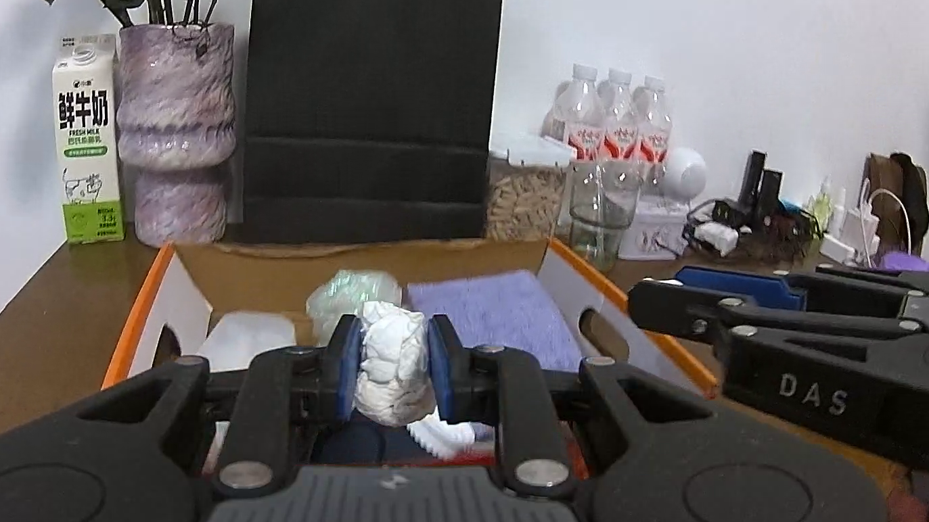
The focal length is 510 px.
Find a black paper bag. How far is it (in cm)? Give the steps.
Position in the image: (370, 89)
Endpoints: (245, 91), (492, 110)
Span in the image = √((492 − 245)² + (110 − 91)²) = 248 px
Physical span ≈ 25.3 cm
Distance = focal length × physical span / span in the image = 510 × 25.3 / 248 = 52.0 cm
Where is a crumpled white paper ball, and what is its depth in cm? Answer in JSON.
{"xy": [394, 360], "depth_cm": 13.4}
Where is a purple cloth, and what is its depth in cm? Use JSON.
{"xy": [488, 312], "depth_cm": 33.2}
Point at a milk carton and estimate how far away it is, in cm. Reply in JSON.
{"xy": [86, 150], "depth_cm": 47.8}
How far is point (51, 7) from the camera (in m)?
0.501
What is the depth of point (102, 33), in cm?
52.5
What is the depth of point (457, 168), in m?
0.532
